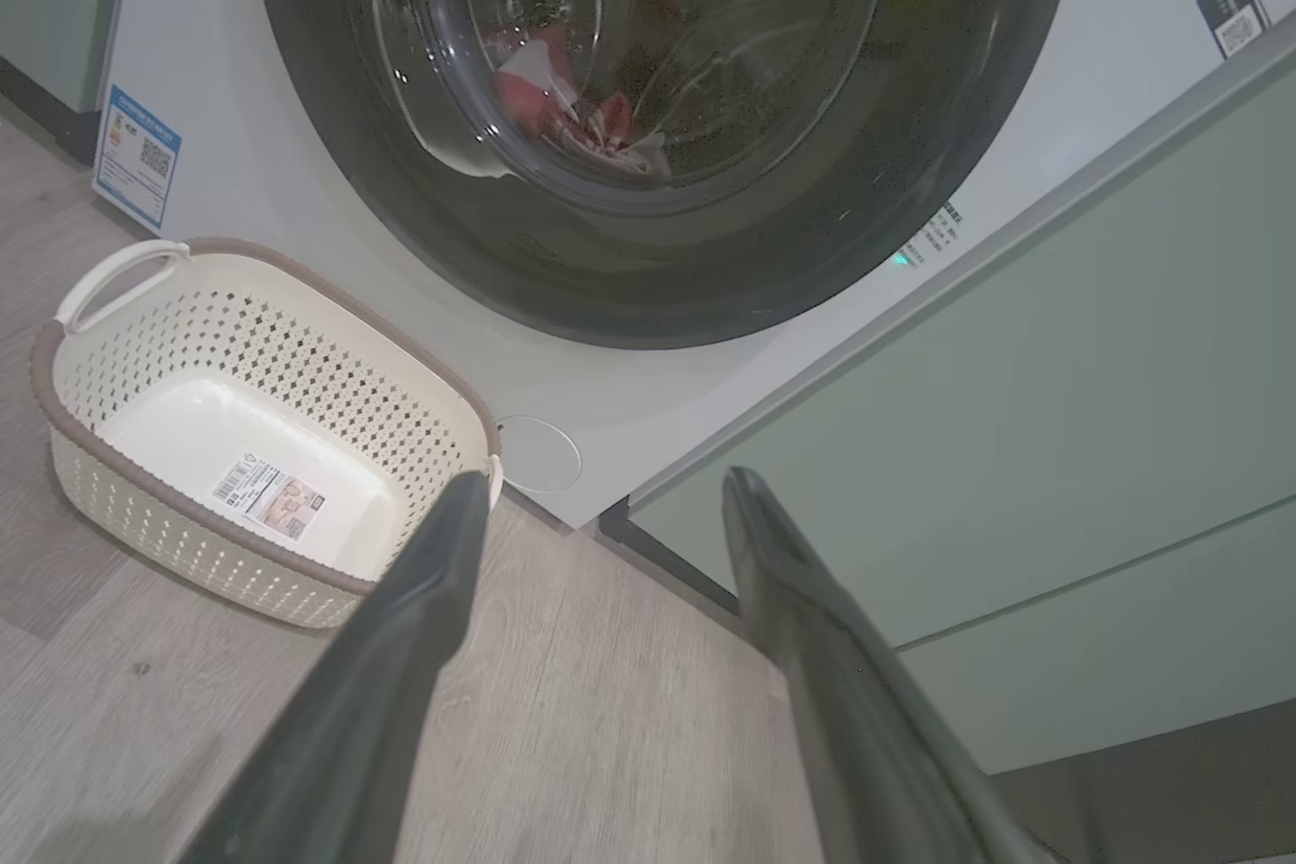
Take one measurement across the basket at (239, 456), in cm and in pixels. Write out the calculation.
Real size ≈ 26.3 cm
Endpoints: (165, 564), (350, 299)
Size in pixels = sqrt((350 - 165)^2 + (564 - 299)^2) = 323 px
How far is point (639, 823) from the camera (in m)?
0.626
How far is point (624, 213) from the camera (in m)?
0.478
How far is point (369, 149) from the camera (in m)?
0.448
